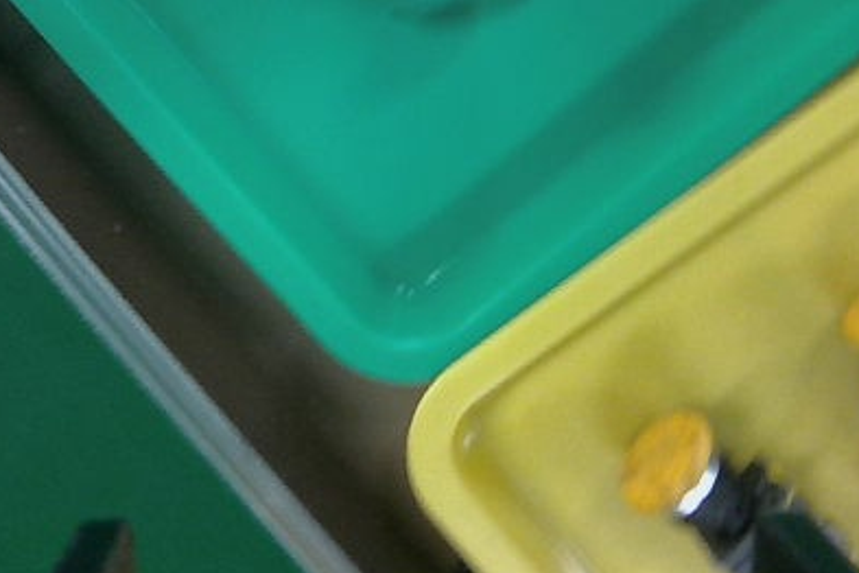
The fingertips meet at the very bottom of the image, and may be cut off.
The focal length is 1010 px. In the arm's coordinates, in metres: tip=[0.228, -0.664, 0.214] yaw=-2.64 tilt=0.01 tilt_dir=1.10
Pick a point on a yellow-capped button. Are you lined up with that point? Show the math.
Yellow-capped button: at (672, 455)
Going straight down, the gripper lands at: (405, 291)
Error right in the picture ≈ 0.088 m
Error up in the picture ≈ -0.055 m
Picture right, in the arm's axes = (cos(yaw), sin(yaw)) = (cos(-2.64), sin(-2.64)) = (-0.877, -0.481)
Picture up, in the arm's axes = (-sin(yaw), cos(yaw)) = (0.481, -0.877)
Move = error right × picture right + error up × picture up = 0.088 × (-0.877, -0.481) + (-0.055) × (0.481, -0.877) = (-0.104, 0.006) m
New position = tip + move = (0.228, -0.664) + (-0.104, 0.006) = (0.124, -0.658) m
Length of the move = √((-0.104)² + 0.006²) = 0.104 m
Lined up (within 0.02 m)? 0.104 ≥ 0.02, so no
